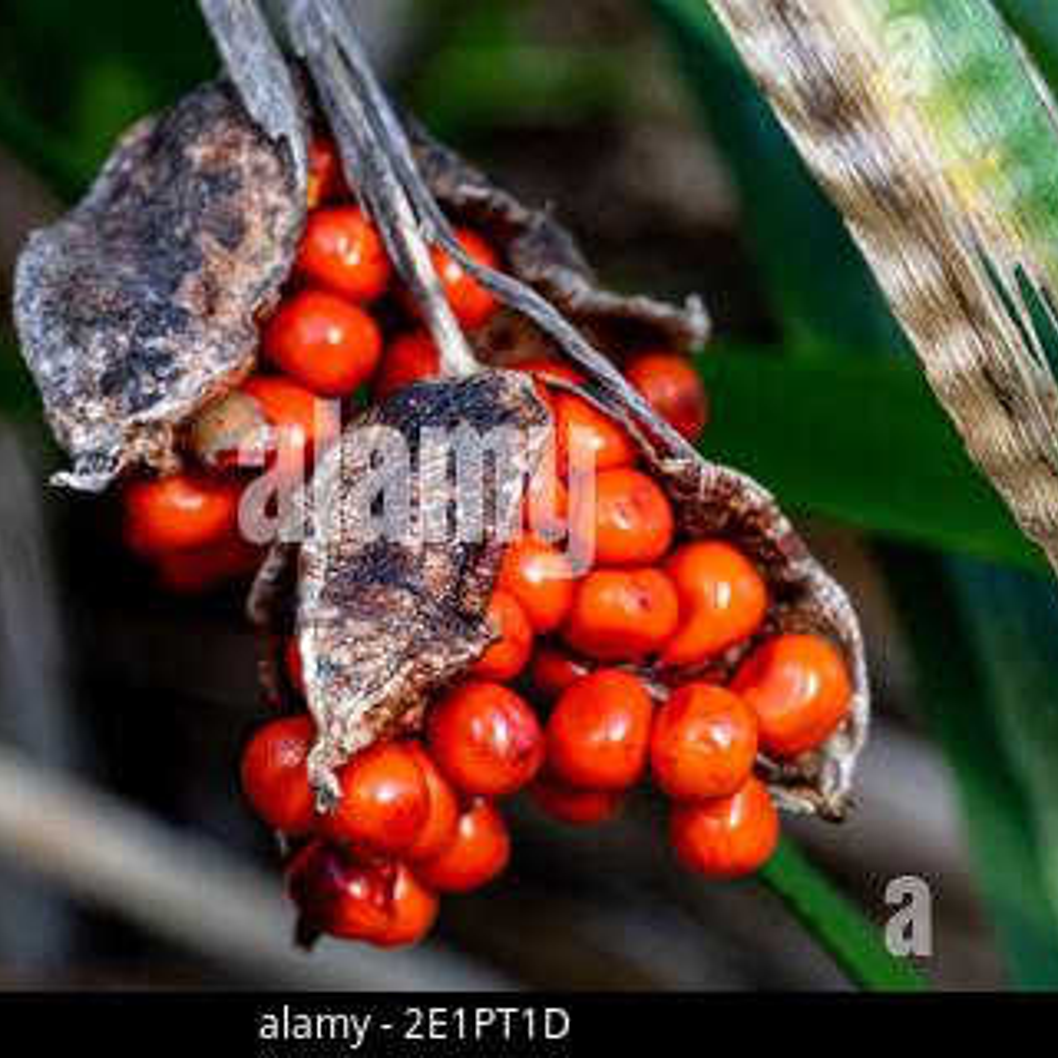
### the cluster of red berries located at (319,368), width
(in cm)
2.1 centimetres.

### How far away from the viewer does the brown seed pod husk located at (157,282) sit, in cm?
23.8 centimetres.

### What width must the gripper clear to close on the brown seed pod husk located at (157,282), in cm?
1.9 centimetres.

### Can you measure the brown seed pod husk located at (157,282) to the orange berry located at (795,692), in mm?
59 millimetres.

